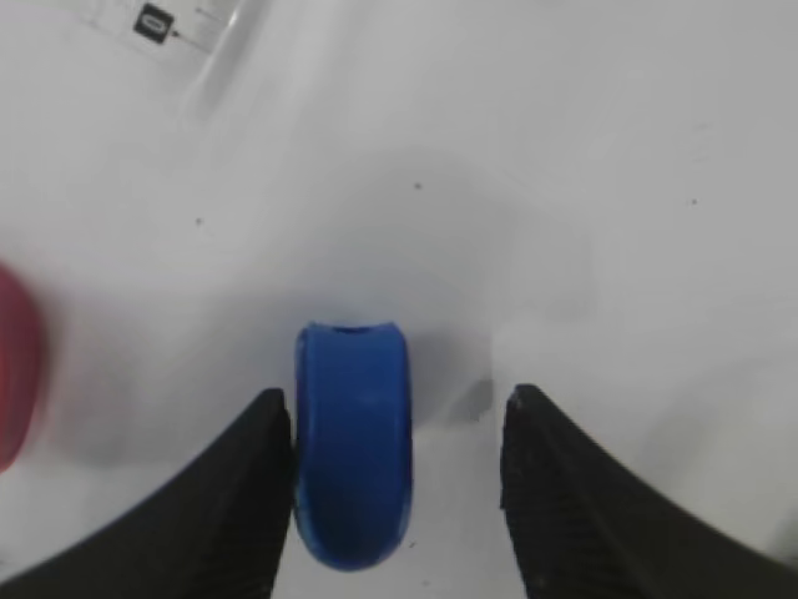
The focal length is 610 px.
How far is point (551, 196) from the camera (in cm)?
13.1
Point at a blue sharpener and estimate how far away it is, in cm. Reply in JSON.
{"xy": [353, 371], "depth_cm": 10.6}
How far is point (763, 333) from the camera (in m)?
0.144
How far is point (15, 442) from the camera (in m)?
0.116
